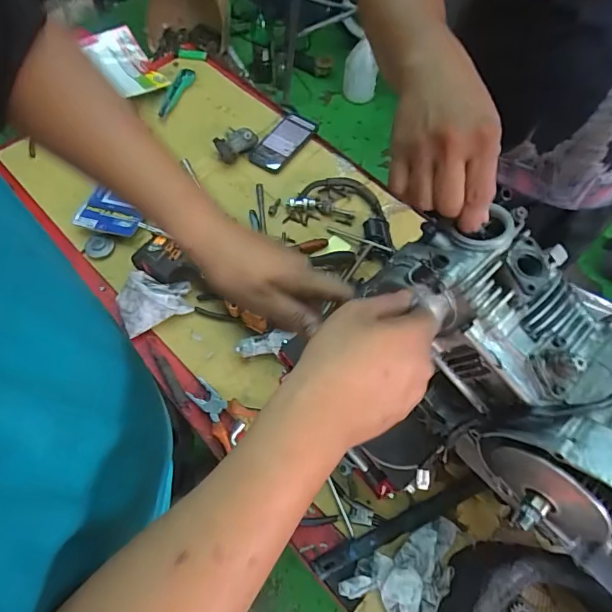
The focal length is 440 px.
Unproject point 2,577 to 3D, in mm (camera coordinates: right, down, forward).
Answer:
(-144, 128, 201)

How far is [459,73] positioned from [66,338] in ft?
1.176

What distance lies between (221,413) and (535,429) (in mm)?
454

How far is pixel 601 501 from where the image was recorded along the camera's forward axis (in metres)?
0.361

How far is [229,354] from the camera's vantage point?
751 mm

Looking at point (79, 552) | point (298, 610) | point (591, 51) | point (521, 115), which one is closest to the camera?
point (79, 552)

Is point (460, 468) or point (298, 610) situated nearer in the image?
point (460, 468)

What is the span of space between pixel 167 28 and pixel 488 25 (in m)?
2.310

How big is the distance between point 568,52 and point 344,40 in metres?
1.978

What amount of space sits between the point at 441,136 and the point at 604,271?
1.739 m

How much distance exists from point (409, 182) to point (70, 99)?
28.4 centimetres

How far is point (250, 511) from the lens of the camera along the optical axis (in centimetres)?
24.5

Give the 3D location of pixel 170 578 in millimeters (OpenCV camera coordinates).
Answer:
(-72, 145, 230)

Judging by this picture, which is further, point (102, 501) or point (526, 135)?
point (526, 135)

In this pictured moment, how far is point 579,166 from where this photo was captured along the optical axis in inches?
26.21

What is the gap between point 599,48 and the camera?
0.539 m

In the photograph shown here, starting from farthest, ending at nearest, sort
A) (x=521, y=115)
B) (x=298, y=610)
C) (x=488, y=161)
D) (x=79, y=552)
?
(x=298, y=610)
(x=521, y=115)
(x=488, y=161)
(x=79, y=552)

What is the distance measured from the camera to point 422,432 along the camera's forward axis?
55.3 cm

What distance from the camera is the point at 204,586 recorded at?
9.03 inches

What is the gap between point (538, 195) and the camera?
29.17 inches

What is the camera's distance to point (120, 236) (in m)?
0.836

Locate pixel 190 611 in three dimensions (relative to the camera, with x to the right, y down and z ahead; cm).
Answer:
(-6.0, 15.7, 22.3)

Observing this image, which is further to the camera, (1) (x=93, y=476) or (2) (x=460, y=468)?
(2) (x=460, y=468)
